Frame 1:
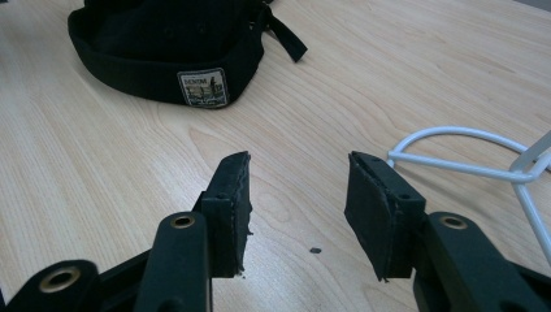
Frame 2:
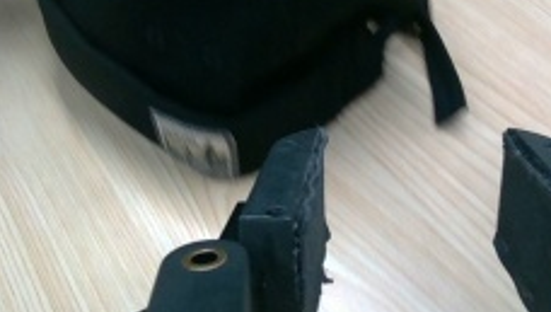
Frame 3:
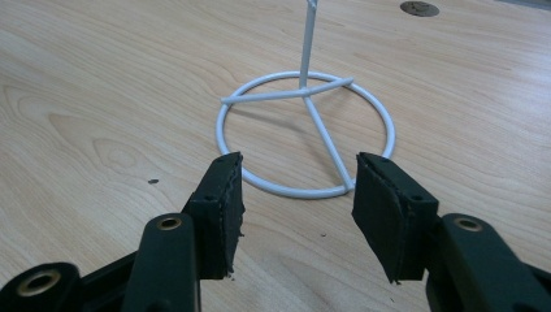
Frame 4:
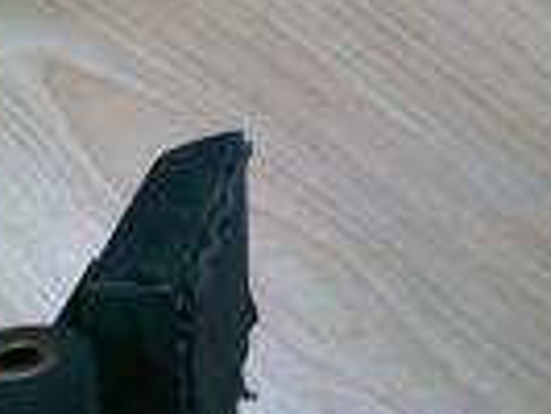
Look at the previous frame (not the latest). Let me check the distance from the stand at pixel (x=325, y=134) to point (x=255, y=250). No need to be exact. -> Point (x=255, y=250) lies at a distance from the stand at pixel (x=325, y=134) of about 9 cm.
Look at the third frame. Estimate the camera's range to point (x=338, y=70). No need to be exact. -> Point (x=338, y=70) is at a depth of 27 cm.
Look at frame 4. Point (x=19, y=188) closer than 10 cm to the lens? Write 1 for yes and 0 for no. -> 0
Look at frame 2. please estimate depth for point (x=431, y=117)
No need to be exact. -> Point (x=431, y=117) appears at a camera distance of 24 cm.
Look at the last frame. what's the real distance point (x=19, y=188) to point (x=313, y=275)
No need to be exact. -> Measured point to point, point (x=19, y=188) and point (x=313, y=275) are 7 cm apart.
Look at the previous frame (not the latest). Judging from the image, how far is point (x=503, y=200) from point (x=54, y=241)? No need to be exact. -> From point (x=503, y=200) to point (x=54, y=241) it is 27 cm.
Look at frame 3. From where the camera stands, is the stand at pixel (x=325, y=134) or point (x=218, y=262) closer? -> Of the stand at pixel (x=325, y=134) and point (x=218, y=262), the camera is closer to point (x=218, y=262).
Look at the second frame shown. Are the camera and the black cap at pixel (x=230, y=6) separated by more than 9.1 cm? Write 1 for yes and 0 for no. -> 1
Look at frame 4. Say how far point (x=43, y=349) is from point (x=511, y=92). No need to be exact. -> The direct distance between point (x=43, y=349) and point (x=511, y=92) works out to 16 cm.
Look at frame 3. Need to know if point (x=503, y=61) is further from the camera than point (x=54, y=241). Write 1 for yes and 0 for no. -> 1
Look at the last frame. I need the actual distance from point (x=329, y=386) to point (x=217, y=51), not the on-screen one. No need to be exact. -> The Euclidean distance from point (x=329, y=386) to point (x=217, y=51) measures 9 cm.
